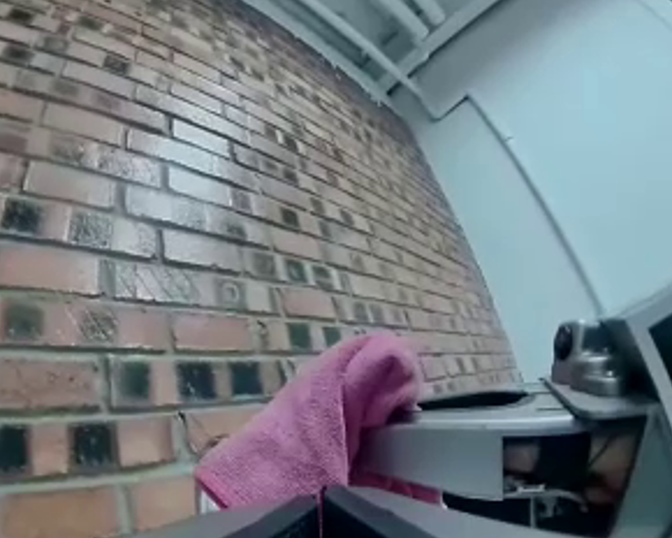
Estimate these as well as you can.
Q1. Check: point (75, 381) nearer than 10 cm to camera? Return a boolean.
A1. False

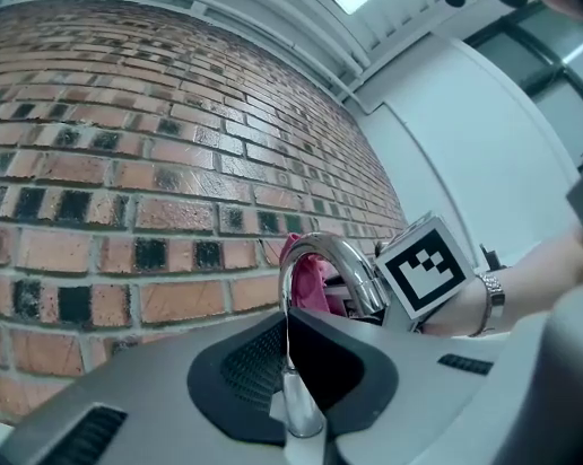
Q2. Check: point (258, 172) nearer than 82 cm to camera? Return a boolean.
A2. True

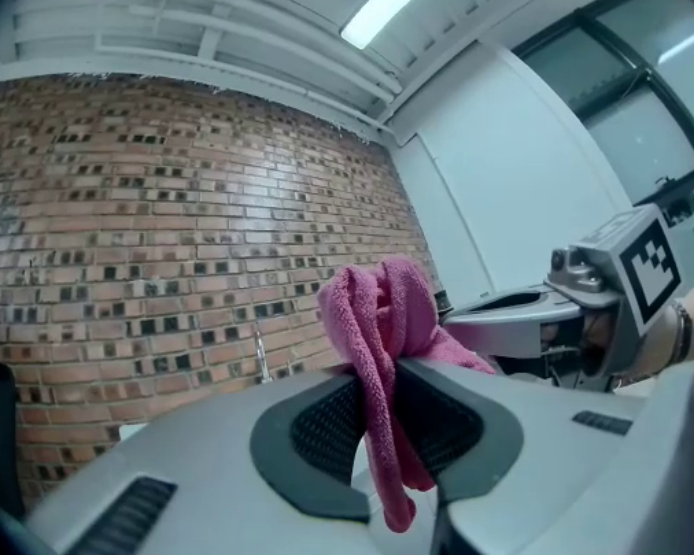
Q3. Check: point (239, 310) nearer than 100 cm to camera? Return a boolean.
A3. True

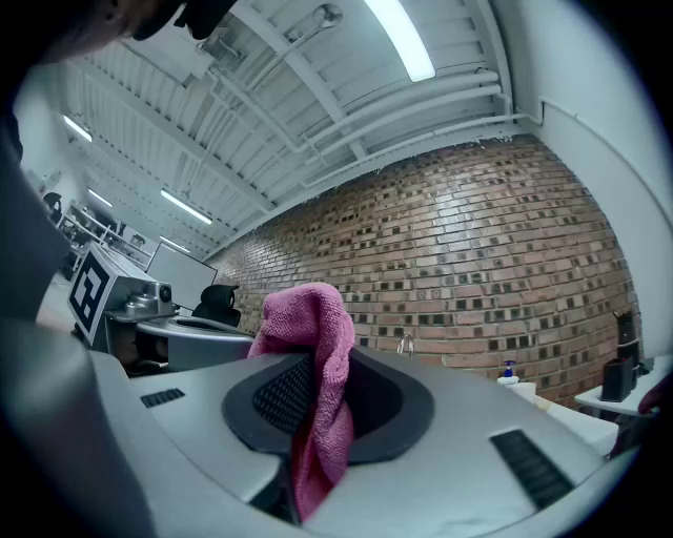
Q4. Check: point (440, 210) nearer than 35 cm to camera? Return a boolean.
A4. False

